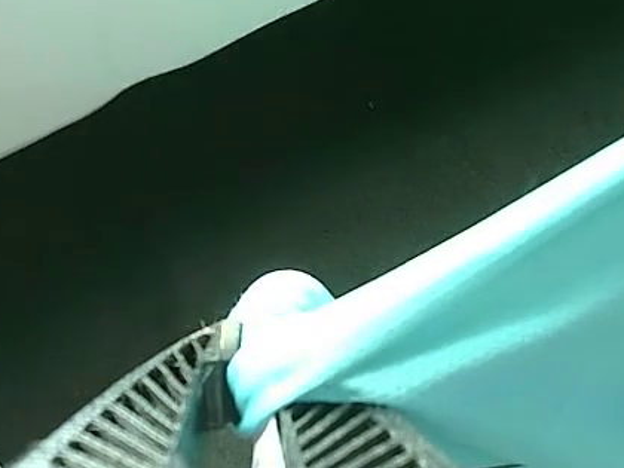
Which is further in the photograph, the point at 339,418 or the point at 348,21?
the point at 348,21

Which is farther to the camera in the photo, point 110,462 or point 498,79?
point 498,79

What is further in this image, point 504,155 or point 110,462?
point 504,155

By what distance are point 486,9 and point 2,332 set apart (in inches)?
12.08

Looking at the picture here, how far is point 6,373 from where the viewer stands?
35.8cm

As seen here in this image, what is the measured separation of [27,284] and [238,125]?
0.147 m

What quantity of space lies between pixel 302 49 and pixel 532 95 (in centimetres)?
12.5

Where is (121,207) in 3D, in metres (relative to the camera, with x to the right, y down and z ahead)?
(-0.106, -0.015, 0.371)

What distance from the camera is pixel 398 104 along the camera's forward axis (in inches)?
13.28

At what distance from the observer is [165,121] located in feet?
1.251

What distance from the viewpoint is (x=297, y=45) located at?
369mm

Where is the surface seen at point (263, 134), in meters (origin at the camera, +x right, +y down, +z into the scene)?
(-0.026, -0.053, 0.358)

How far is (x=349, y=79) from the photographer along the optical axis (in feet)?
1.153

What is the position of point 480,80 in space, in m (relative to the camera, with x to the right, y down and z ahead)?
(0.081, -0.074, 0.328)

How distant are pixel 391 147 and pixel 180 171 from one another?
116 millimetres

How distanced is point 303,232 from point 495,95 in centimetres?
11.2

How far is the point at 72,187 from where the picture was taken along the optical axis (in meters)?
0.387

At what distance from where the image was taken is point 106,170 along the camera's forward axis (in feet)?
1.257

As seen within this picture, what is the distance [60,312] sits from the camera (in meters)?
0.360

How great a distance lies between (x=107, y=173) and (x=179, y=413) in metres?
0.305

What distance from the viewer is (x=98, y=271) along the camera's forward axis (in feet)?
1.186
